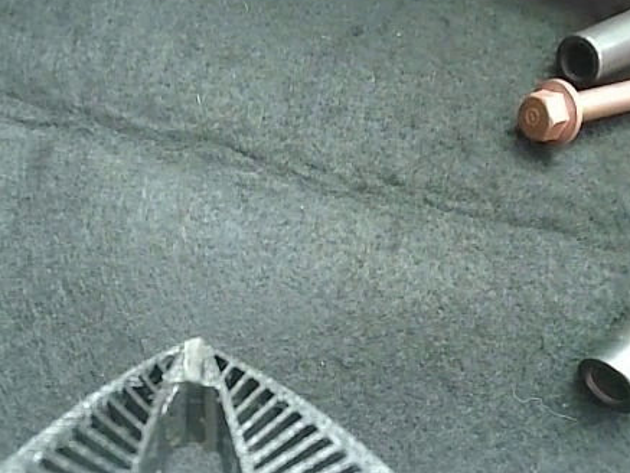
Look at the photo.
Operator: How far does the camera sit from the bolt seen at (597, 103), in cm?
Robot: 21.2 cm.
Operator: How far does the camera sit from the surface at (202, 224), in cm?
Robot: 18.2 cm.
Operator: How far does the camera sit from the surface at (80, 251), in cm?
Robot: 17.2 cm.
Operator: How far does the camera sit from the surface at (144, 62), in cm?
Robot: 20.2 cm.
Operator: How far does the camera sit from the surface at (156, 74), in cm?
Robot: 20.1 cm.
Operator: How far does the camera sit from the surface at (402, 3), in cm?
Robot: 23.0 cm.
